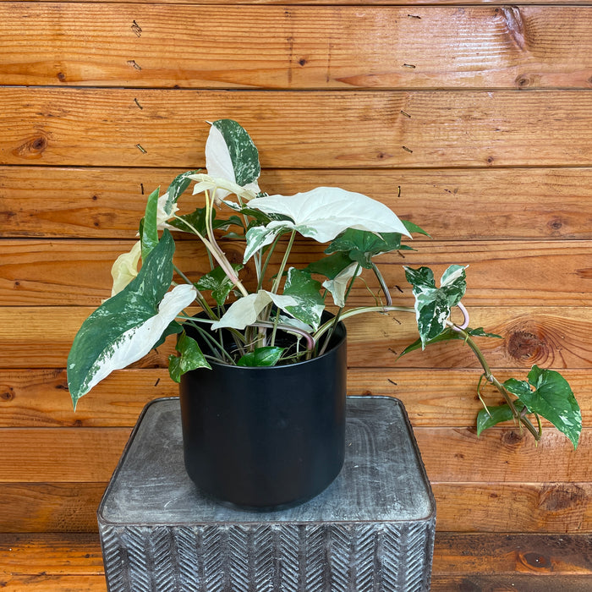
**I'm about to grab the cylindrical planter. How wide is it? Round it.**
approx. 7 inches

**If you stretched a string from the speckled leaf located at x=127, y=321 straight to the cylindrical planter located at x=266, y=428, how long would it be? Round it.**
approx. 7 inches

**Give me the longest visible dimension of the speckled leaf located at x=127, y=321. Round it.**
approx. 7 inches

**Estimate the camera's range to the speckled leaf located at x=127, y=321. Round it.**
approx. 30 inches

